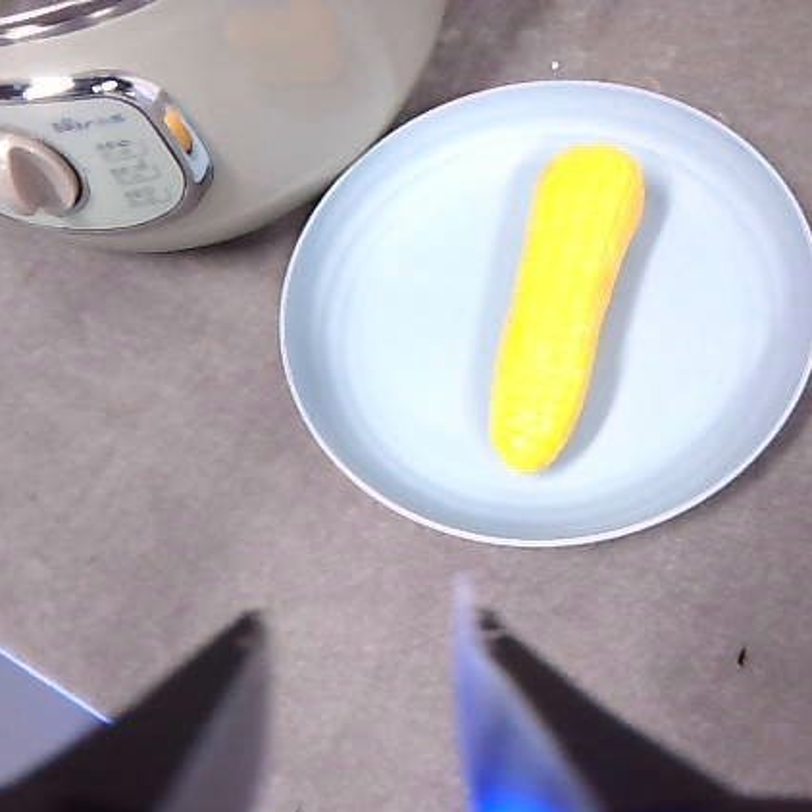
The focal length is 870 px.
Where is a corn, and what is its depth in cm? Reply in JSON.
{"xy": [566, 308], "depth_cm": 30.8}
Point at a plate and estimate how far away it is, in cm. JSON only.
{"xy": [391, 328], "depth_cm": 36.0}
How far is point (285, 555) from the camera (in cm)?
33.6
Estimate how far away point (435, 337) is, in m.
0.354
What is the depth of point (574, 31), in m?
0.400
